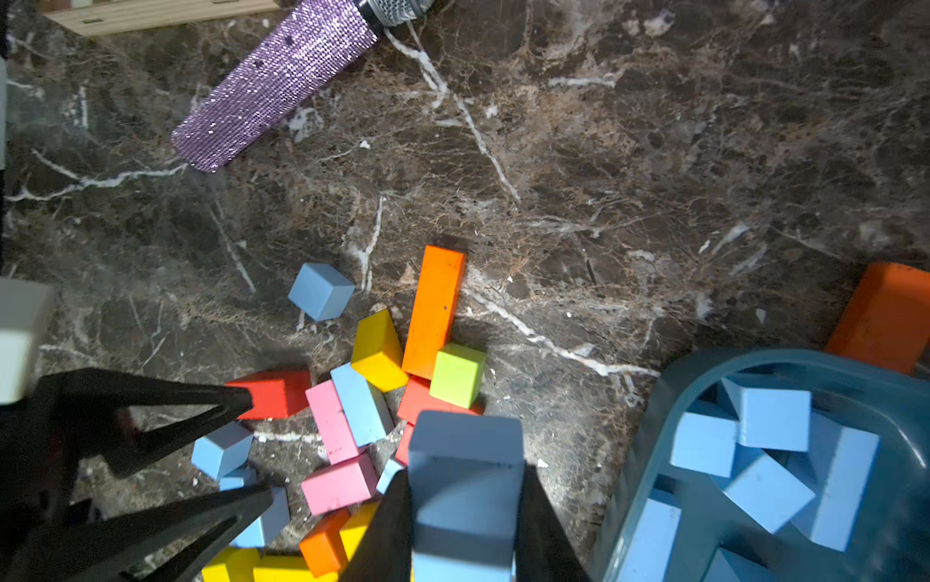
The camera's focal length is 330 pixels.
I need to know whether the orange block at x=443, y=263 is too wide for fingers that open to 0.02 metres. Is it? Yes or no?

Yes.

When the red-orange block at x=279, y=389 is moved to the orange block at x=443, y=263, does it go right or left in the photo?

right

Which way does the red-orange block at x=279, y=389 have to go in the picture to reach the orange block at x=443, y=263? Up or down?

up

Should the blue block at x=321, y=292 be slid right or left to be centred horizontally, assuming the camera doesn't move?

right

